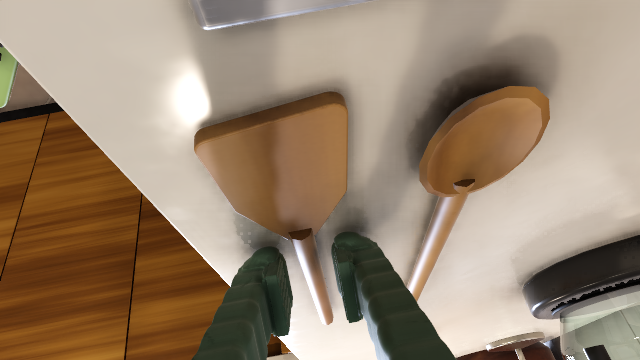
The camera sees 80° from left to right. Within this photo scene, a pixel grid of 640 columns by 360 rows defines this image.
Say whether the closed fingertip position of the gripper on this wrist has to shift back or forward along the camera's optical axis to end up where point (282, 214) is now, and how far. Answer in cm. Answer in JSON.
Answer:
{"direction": "back", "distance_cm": 4.5}

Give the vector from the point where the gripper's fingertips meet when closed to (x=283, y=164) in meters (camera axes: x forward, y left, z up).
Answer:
(-0.078, 0.009, 0.063)

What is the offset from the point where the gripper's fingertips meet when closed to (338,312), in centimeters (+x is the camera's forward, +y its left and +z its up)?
(15.6, -2.3, -7.6)

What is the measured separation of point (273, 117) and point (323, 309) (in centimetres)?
22.6

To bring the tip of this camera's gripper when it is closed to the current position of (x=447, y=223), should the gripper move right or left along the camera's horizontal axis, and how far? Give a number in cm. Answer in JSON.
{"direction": "right", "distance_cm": 7.4}

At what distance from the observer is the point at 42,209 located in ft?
3.281

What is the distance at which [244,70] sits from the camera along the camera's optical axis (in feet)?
0.384

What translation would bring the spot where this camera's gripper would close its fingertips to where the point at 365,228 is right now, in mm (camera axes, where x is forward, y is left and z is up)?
(0, -32, 28)

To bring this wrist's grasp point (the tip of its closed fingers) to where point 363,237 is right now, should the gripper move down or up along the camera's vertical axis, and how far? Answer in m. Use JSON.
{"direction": "up", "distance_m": 0.023}

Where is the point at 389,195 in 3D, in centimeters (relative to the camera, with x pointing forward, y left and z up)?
(19.8, -3.6, -0.8)

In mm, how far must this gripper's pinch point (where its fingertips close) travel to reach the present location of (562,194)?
160

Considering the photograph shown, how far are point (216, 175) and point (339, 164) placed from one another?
0.048 meters

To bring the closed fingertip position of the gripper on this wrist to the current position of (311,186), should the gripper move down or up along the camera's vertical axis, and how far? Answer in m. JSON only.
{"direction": "up", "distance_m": 0.054}

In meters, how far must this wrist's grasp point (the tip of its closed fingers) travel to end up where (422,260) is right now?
0.083

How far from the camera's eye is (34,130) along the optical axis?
115.8 cm

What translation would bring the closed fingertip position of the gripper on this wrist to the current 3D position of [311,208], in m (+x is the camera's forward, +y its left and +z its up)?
(-0.045, -0.001, 0.043)

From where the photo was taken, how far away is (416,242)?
25.9cm

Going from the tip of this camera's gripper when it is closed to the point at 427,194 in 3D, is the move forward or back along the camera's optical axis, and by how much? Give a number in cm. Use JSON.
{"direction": "back", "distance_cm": 2.3}

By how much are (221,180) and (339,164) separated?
1.86 inches

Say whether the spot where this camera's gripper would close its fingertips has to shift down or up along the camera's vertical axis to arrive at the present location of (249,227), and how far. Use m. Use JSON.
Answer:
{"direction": "up", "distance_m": 0.031}
